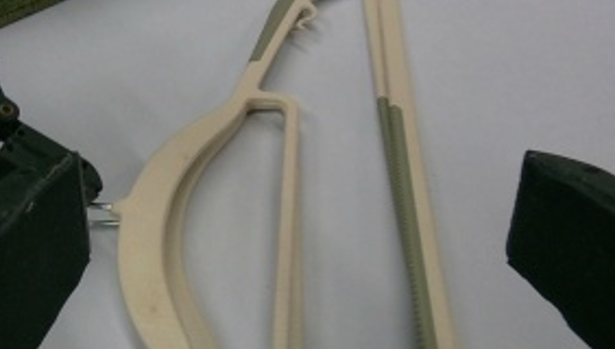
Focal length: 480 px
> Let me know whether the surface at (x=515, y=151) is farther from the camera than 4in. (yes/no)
yes
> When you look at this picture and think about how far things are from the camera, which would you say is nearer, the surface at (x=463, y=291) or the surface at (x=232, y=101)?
Closer: the surface at (x=463, y=291)
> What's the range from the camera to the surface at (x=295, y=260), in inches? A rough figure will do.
Approximately 8in.
